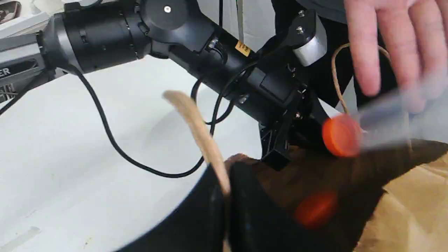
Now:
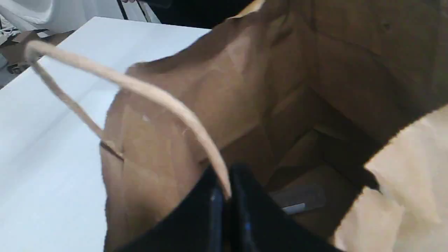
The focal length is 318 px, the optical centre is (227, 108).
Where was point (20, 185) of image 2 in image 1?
[99, 169]
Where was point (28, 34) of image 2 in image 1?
out of view
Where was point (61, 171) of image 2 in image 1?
[135, 173]
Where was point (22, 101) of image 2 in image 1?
[118, 83]
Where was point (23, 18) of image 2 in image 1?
out of view
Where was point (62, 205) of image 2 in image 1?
[129, 208]
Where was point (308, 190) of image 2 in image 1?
out of view
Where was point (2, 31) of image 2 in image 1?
out of view
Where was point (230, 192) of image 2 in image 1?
on the gripper
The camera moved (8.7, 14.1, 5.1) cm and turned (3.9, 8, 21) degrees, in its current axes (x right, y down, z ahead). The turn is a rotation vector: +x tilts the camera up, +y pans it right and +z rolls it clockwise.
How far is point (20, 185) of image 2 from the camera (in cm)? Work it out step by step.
Same point in image 1: (99, 169)
Lens distortion: small
Corrected for the turn = (99, 169) rotated by (-3.9, -8, -21) degrees = (80, 250)
Disparity in y = 250 - 185 = 65 px
Pixels from centre = 250 - 108 = 142 px
Depth = (focal length · move down - pixels from centre · move ahead) / disparity = (318 · 14.1 - 142 · 5.1) / 65 = (4483.8 - 724.2) / 65 = 3759.6 / 65 = 57.8 cm
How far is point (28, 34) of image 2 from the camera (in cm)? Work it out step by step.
Same point in image 1: out of view, so can't triangulate
Depth ≈ 286.3 cm
